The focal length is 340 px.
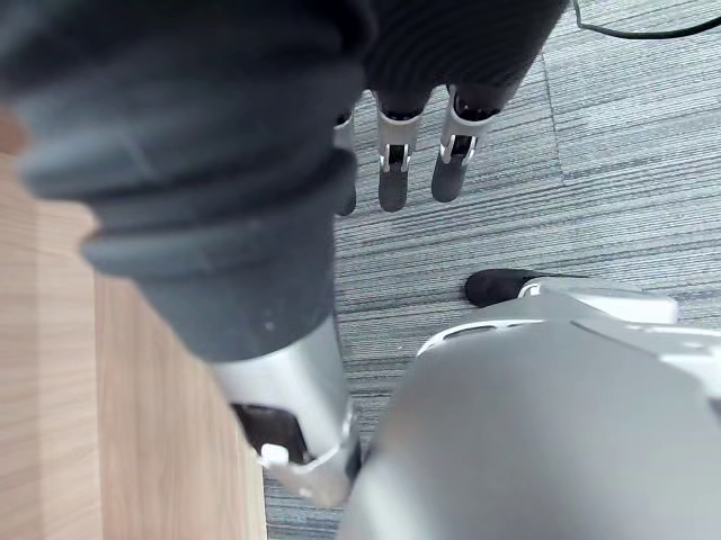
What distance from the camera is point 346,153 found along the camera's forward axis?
6.1 centimetres

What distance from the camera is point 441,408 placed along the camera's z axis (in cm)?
9.4

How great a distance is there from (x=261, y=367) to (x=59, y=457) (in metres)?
0.87

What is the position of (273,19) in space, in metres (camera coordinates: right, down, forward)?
(-0.010, -0.035, 0.045)

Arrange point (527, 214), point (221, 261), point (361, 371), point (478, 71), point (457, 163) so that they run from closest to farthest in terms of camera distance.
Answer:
point (221, 261)
point (478, 71)
point (457, 163)
point (527, 214)
point (361, 371)

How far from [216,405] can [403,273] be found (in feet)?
1.42

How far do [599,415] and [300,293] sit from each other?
3.17 inches

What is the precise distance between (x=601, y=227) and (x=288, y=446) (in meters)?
0.61

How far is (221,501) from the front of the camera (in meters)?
0.63

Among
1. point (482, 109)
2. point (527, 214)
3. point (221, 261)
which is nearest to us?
point (221, 261)

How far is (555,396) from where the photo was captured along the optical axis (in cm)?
9.2

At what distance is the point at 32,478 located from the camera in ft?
2.00

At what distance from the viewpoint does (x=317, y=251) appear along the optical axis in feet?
0.20

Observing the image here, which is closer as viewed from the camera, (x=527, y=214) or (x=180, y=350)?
(x=527, y=214)

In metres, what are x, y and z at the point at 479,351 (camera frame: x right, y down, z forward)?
(0.044, 0.023, 0.117)

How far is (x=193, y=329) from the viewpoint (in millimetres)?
65

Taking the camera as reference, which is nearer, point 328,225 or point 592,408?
point 328,225

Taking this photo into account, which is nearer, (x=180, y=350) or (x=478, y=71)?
(x=478, y=71)

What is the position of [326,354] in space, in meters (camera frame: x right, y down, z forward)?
(-0.005, 0.015, 0.073)

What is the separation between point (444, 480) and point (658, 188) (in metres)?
0.64

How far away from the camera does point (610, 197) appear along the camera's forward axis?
52.1 centimetres

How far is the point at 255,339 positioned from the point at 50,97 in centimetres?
4.6

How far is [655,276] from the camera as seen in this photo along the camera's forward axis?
49.7cm
